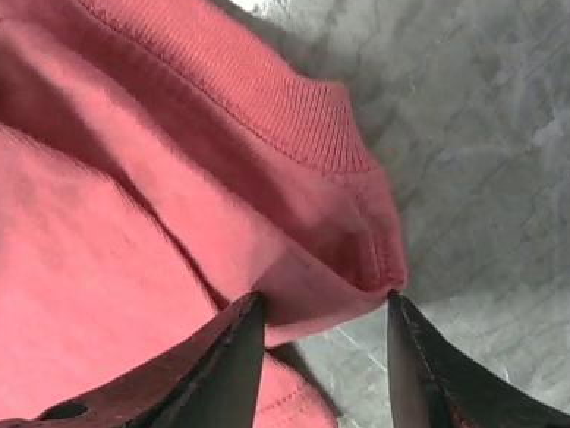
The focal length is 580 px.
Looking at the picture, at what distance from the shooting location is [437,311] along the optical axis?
5.90 inches

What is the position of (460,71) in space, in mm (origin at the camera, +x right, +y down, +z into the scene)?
(38, -31, 121)

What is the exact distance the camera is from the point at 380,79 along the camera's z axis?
127 mm

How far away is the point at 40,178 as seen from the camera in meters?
0.13

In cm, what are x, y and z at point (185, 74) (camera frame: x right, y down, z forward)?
(-2.2, -3.1, 13.1)

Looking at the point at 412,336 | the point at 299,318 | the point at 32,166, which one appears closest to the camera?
the point at 412,336

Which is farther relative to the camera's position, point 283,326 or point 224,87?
point 283,326

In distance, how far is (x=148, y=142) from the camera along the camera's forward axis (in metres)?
0.13

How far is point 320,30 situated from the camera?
12.5 cm

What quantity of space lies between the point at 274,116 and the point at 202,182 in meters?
0.02

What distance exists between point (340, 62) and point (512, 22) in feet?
0.12

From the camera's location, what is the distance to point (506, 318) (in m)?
0.15

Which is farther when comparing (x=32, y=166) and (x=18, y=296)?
(x=18, y=296)

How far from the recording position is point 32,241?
15.0cm

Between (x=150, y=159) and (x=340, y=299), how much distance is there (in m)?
0.06

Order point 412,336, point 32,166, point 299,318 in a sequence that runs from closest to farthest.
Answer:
point 412,336, point 32,166, point 299,318

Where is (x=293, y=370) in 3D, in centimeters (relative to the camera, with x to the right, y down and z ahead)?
(0.3, 4.6, 16.9)

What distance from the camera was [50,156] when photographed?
0.13 meters

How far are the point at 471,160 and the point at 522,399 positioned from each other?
6.4cm

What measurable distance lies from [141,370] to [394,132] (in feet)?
0.24

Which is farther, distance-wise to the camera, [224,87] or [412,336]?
[224,87]

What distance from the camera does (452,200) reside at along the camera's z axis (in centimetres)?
13.5

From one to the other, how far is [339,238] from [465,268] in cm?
3.3
